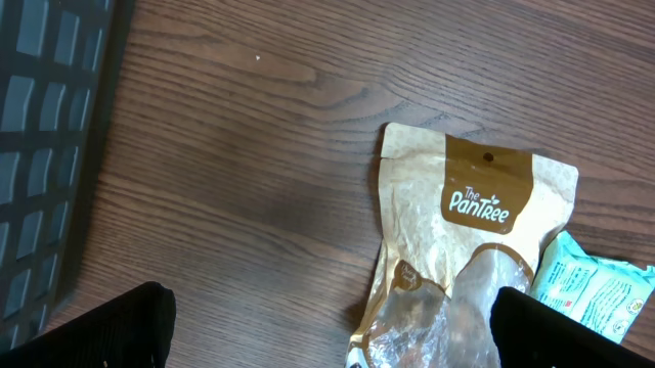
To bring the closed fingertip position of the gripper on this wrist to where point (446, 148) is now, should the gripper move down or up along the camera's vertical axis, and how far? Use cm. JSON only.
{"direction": "up", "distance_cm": 5.9}

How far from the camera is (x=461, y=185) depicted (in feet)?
0.733

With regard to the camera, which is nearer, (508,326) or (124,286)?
(508,326)

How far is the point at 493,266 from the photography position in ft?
0.795

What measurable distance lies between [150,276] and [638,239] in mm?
391

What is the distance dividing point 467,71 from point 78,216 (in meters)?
0.303

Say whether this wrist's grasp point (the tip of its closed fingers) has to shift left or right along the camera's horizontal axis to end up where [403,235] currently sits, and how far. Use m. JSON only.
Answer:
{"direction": "right", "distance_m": 0.052}

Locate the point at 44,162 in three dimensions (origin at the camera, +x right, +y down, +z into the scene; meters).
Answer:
(-0.154, -0.012, 0.178)

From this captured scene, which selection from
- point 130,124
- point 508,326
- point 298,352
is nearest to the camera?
point 508,326

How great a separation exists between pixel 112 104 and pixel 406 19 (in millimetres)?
226

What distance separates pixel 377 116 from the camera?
0.816ft

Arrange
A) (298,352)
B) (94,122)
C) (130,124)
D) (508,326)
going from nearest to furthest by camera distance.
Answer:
1. (508,326)
2. (94,122)
3. (130,124)
4. (298,352)

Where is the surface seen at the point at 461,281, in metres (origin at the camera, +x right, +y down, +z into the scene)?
(0.094, 0.069, 0.235)

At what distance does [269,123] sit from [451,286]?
0.575ft

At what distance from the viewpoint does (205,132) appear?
25.0 cm

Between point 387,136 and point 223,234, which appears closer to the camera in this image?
point 387,136

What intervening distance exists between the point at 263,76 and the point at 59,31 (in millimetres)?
118

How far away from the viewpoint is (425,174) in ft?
0.733

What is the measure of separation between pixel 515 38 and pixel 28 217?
330 mm

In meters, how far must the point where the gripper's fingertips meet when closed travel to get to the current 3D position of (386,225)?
0.148

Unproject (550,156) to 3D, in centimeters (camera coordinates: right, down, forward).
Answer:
(17.0, -2.2, 25.3)

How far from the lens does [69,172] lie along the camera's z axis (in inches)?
7.96

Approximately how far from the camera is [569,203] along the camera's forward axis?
0.817 feet

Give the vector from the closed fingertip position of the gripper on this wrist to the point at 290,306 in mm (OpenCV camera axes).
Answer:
(-31, 65, 175)

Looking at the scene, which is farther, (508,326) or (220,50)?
(220,50)

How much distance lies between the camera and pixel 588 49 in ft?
0.793

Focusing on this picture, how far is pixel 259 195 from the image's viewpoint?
25.7 centimetres
